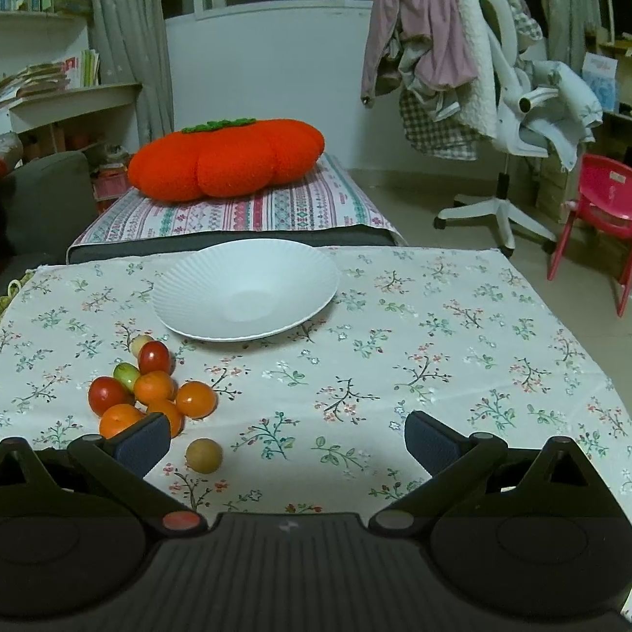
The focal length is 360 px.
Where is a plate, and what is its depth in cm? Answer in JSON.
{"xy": [244, 294], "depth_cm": 44.4}
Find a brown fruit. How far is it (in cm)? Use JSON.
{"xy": [204, 455], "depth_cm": 25.6}
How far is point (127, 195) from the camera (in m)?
0.688
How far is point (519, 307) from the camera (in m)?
0.410
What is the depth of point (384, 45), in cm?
87.7
